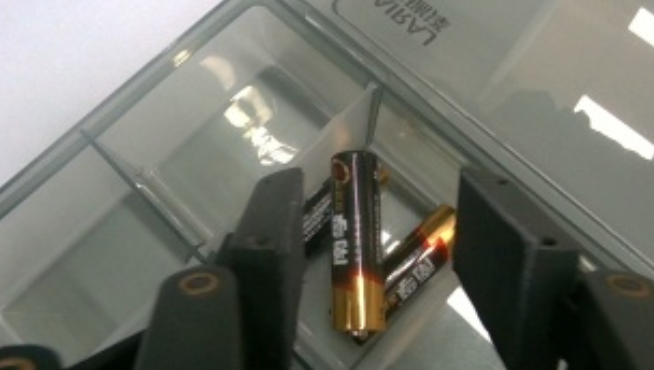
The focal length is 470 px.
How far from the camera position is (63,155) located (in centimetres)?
12.2

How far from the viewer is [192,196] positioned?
6.25 inches

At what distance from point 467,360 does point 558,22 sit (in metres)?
0.128

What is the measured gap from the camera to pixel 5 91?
6.83 inches

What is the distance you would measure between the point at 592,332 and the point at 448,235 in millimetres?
77

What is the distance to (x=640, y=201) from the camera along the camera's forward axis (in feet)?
0.510

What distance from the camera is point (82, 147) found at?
0.123 m

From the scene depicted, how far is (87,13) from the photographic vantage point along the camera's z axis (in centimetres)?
18.2

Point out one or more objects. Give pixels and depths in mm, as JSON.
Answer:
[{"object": "upright-leaning battery", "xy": [356, 242], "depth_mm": 132}]

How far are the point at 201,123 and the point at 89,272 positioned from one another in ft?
0.201

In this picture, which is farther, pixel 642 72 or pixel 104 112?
pixel 642 72

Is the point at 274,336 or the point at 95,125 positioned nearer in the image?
the point at 274,336

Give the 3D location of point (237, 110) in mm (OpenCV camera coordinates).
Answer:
(-32, -27, 168)

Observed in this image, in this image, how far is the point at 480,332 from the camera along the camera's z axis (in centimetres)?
14.4

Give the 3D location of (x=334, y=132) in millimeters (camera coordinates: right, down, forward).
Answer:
(2, -14, 127)

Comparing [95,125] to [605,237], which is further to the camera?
[605,237]

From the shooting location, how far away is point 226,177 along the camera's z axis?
0.161m

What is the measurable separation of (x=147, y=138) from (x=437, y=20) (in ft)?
0.370
